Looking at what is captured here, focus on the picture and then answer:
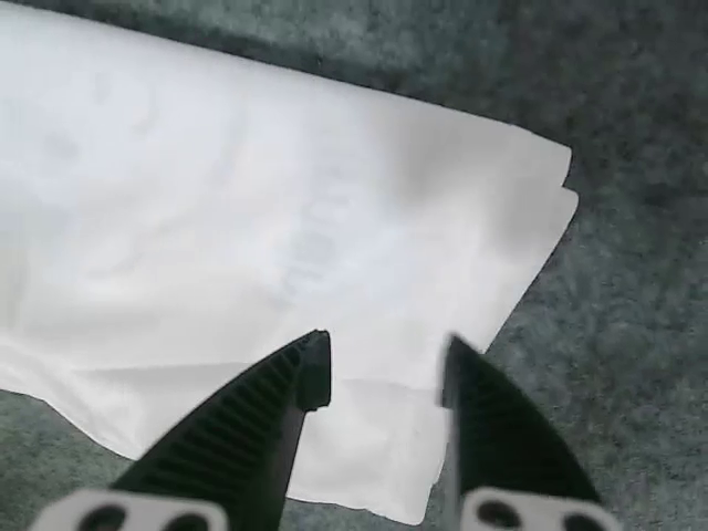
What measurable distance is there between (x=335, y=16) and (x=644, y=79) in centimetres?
8.9

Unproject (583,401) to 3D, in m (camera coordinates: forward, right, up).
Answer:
(0.195, 0.085, -0.053)

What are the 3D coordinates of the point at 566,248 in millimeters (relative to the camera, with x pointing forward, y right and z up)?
(165, 67, 6)

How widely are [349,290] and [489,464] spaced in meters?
0.097

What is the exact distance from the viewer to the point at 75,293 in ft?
0.586

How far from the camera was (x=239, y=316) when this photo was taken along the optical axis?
0.181 m

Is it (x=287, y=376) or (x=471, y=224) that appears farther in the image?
(x=471, y=224)

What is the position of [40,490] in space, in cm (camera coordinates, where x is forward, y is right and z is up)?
(22.7, -14.8, -10.3)

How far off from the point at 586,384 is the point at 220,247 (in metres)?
0.145

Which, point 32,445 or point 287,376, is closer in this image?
point 287,376

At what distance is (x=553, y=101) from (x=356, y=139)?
0.191 ft

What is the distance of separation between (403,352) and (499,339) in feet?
0.117

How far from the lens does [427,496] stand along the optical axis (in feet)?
0.720

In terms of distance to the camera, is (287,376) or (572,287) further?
(572,287)

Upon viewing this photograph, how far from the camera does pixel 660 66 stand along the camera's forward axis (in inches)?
5.52

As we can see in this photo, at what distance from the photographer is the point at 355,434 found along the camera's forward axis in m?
0.206

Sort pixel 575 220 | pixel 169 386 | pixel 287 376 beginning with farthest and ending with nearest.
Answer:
pixel 169 386, pixel 575 220, pixel 287 376

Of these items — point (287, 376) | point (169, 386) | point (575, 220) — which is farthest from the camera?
point (169, 386)

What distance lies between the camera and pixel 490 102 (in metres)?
0.146

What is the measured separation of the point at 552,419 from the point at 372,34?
0.158 meters

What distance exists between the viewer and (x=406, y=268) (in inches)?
6.71

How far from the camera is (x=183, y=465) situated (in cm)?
8.5

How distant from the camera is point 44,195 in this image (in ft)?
0.531
